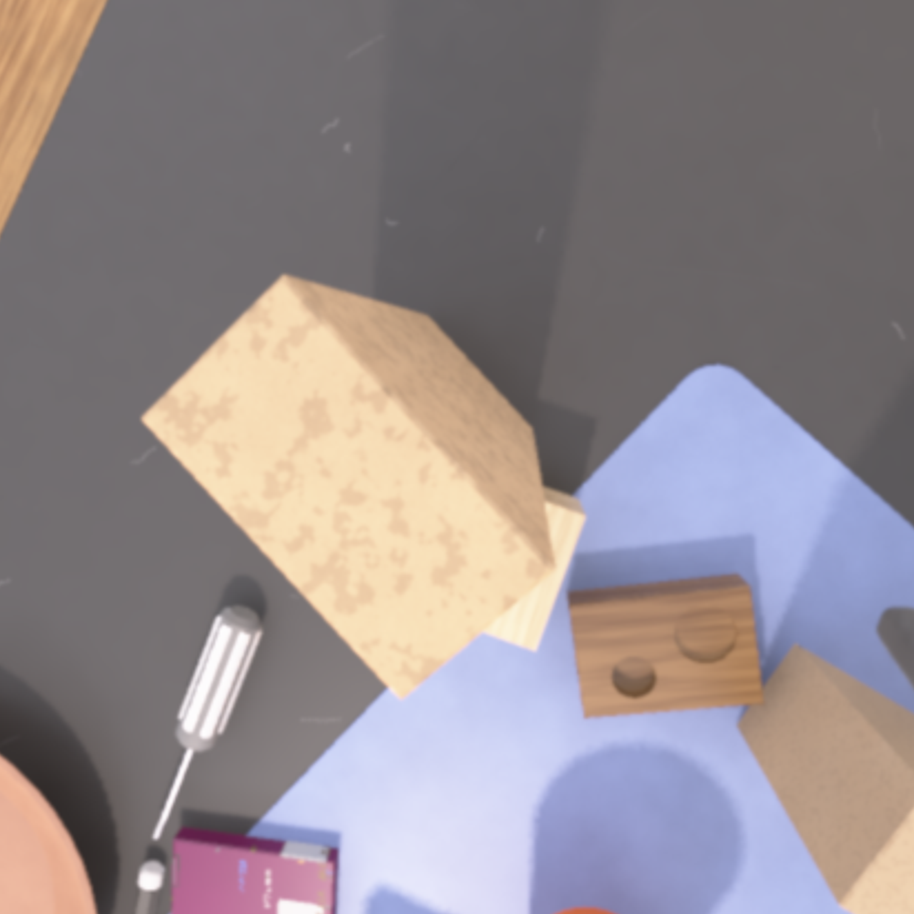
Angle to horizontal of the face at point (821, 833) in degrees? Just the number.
90
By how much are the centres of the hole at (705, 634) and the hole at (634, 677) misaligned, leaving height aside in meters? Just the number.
0.03
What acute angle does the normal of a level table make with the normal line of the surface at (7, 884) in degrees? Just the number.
0
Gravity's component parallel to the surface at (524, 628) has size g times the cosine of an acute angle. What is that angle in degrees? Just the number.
90
